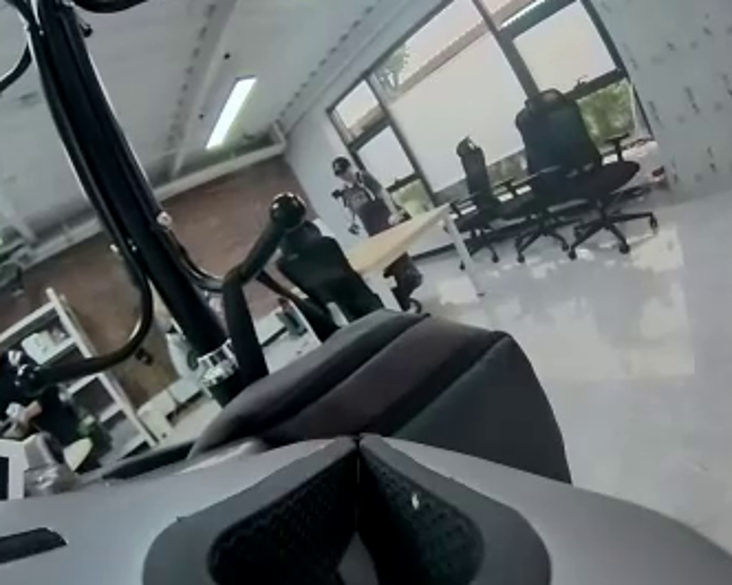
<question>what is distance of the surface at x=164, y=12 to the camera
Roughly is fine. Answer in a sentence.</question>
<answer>Its depth is about 5ft.</answer>
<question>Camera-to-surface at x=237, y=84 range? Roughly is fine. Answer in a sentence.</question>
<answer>The depth is 8ft.</answer>
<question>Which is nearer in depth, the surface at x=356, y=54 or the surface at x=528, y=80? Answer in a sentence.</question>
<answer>The closer one is the surface at x=528, y=80.</answer>
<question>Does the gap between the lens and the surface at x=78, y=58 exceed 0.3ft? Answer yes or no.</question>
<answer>Yes.</answer>
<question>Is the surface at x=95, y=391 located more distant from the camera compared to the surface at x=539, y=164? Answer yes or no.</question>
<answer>Yes.</answer>
